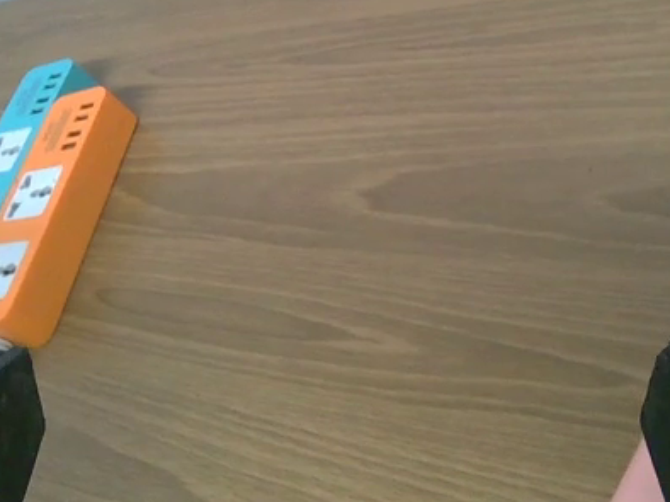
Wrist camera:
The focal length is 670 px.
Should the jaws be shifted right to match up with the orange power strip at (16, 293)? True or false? false
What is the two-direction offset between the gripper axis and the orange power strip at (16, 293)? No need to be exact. left: 17 centimeters, down: 14 centimeters
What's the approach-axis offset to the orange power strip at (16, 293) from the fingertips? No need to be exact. 20 centimeters
